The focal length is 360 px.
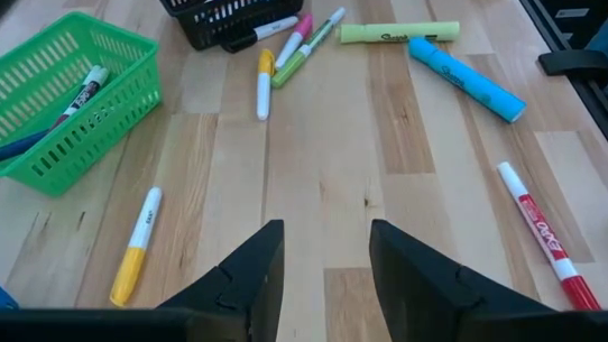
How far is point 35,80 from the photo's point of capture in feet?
1.043

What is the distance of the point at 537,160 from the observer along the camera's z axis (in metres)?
0.284

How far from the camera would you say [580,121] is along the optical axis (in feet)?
0.999

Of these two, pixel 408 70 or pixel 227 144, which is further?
pixel 408 70

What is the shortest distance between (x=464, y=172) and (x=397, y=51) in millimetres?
150

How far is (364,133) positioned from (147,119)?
19.2 cm

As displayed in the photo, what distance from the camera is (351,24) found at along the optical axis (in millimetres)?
393

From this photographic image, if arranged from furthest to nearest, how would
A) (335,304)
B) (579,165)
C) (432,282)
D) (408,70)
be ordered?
1. (408,70)
2. (579,165)
3. (335,304)
4. (432,282)

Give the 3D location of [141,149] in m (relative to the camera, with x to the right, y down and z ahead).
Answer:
(-0.138, -0.018, 0.305)

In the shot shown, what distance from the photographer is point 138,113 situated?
31.5cm

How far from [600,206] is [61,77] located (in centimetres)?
46.0

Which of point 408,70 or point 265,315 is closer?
point 265,315

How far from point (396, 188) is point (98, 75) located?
0.293m

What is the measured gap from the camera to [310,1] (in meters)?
0.420

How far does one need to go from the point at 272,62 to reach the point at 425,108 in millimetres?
149

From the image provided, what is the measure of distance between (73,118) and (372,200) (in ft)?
0.738

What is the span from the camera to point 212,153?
0.983ft

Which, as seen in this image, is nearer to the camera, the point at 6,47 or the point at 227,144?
the point at 227,144

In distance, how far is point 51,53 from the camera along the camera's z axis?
322mm

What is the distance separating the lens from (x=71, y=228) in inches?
10.44

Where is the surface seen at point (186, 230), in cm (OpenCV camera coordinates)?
(-8.5, 4.3, 26.1)

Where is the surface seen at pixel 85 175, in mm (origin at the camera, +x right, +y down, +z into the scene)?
(-178, 4, 291)

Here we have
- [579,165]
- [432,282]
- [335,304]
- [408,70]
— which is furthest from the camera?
[408,70]
